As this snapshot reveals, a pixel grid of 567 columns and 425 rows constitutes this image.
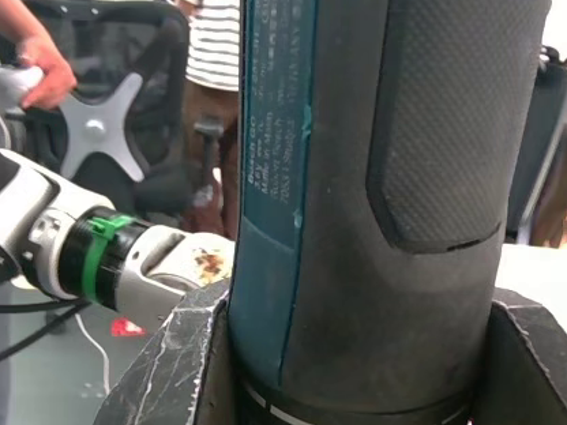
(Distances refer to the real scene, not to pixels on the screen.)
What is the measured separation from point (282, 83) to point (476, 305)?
38mm

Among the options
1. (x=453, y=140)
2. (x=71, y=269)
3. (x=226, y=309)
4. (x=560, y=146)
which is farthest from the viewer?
(x=560, y=146)

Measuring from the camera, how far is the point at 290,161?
0.062 meters

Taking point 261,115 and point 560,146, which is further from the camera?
point 560,146

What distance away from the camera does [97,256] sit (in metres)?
0.314

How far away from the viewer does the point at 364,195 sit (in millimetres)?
60

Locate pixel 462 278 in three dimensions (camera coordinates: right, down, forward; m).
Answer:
(0.022, 0.008, 0.066)

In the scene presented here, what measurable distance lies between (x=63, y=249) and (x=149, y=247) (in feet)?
0.165

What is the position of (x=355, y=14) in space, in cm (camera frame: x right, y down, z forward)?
(0.7, -2.1, 5.6)

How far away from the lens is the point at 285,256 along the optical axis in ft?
0.213

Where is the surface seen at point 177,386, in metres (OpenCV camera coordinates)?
(-0.012, 0.021, 0.064)

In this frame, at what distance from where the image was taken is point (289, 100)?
0.200 feet

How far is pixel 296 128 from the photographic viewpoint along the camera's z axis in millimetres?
61

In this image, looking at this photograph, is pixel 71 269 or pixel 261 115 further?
pixel 71 269

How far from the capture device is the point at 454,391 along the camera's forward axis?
0.074m

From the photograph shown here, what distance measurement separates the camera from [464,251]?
0.064 m

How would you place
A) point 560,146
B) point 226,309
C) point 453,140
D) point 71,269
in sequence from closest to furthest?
point 453,140 < point 226,309 < point 71,269 < point 560,146

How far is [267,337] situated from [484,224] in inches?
1.22

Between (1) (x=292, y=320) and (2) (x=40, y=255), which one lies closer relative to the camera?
(1) (x=292, y=320)

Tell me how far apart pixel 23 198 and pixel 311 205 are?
0.987 feet

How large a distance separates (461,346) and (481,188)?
0.023m

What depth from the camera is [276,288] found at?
0.220ft
